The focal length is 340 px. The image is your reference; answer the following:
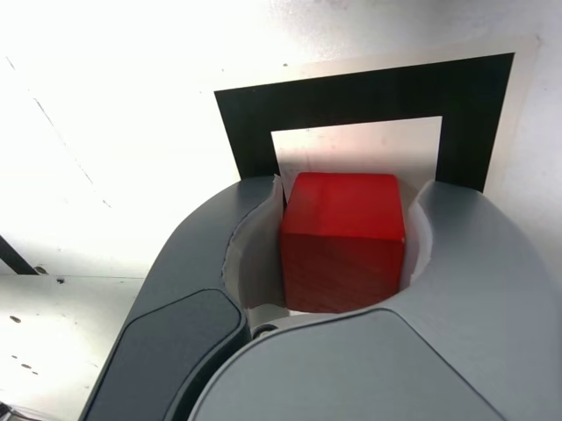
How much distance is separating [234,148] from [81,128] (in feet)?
0.23

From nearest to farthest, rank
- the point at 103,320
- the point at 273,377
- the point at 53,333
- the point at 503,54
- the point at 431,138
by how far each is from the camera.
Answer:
the point at 273,377
the point at 503,54
the point at 431,138
the point at 103,320
the point at 53,333

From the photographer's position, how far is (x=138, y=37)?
118 millimetres

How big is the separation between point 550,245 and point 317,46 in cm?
12.7

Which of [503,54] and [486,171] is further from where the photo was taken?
[486,171]

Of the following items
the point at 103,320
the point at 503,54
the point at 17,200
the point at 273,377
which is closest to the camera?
the point at 273,377

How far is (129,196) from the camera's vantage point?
6.71 inches

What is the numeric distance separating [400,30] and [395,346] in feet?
0.30

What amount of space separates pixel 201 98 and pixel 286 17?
43 mm

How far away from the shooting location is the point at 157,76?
4.97 inches

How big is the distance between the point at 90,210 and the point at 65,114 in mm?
56

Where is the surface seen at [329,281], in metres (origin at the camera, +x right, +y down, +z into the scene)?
(0.018, 0.024, 0.117)

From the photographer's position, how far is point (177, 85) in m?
0.13

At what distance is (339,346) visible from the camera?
0.06 metres

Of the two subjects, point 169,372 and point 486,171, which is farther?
point 486,171

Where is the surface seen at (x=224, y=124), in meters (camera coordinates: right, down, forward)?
(-0.021, -0.034, 0.134)

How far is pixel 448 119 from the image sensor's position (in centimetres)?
11.8

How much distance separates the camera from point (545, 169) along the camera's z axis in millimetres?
123

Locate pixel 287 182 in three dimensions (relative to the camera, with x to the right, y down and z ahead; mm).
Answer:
(4, -12, 147)

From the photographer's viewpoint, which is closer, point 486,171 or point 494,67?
point 494,67

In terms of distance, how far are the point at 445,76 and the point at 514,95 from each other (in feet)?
0.07

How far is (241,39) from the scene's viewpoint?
0.11 meters

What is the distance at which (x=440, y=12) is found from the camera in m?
0.10
